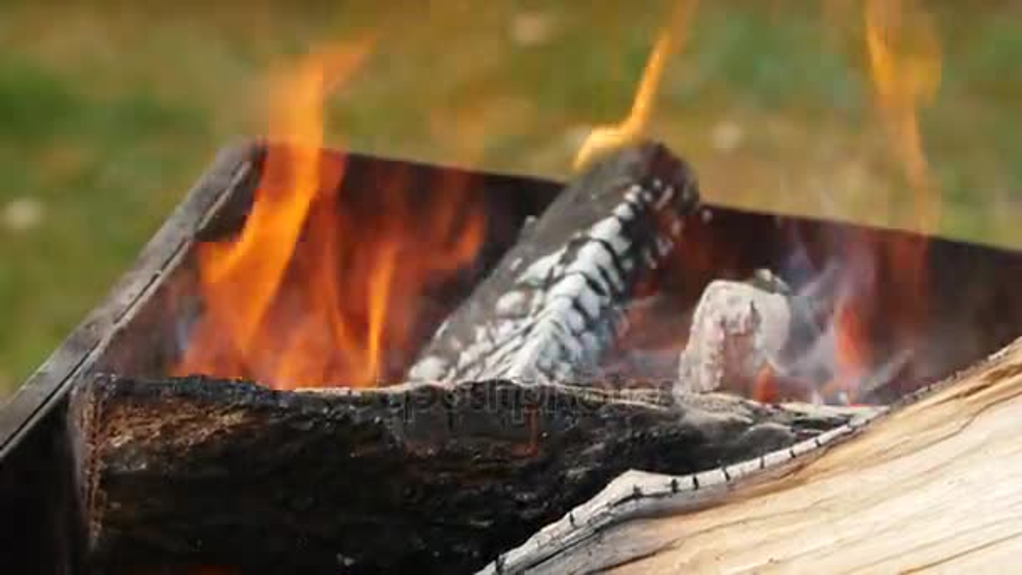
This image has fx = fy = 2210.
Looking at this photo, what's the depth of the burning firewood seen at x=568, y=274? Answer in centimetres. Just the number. 120.5
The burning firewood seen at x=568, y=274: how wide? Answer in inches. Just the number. 3.0
